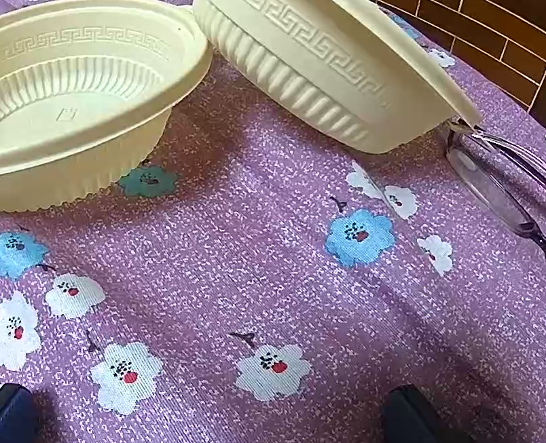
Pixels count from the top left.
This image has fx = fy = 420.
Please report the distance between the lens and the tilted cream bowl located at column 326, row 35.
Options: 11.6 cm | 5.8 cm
11.6 cm
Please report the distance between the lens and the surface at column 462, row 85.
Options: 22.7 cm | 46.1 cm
22.7 cm
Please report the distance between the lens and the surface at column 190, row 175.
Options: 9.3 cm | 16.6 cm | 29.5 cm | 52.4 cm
16.6 cm
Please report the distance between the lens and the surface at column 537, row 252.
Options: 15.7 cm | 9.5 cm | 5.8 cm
15.7 cm
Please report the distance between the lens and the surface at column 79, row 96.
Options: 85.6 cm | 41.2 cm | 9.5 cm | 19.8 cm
19.8 cm
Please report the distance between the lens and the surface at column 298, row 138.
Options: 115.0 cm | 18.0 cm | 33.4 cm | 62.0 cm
18.0 cm
